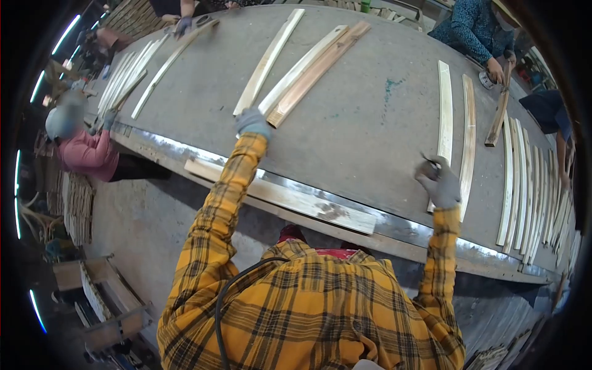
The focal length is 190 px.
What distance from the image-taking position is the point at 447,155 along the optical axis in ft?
1.429

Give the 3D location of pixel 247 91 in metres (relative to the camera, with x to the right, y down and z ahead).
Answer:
(-0.166, -0.311, 0.552)

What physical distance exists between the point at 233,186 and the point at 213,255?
0.148 m

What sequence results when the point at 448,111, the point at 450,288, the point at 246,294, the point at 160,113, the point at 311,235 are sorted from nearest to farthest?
the point at 246,294, the point at 450,288, the point at 448,111, the point at 160,113, the point at 311,235

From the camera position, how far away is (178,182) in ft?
4.772

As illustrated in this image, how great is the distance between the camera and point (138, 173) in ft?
5.023

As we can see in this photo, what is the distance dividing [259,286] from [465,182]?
619mm

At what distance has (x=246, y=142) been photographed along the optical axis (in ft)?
1.273

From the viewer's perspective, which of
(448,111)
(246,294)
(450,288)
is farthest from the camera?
(448,111)

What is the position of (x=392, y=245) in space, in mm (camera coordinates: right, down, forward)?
(257, 163, 452)

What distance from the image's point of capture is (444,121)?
449 mm

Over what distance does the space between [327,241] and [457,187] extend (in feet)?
3.485

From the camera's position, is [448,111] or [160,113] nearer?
[448,111]

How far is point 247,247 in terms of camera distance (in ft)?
4.430

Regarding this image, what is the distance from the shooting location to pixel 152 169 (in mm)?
1476

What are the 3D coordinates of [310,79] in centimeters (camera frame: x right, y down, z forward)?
(3.8, -33.4, 52.7)

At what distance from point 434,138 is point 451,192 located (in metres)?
0.267

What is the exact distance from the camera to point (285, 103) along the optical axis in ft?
1.726

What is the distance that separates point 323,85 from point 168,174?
1627 millimetres

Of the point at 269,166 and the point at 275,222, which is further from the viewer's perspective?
the point at 275,222

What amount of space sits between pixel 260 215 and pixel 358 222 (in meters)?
0.964

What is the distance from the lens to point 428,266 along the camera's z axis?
0.320 meters

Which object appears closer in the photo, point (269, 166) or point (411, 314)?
point (411, 314)
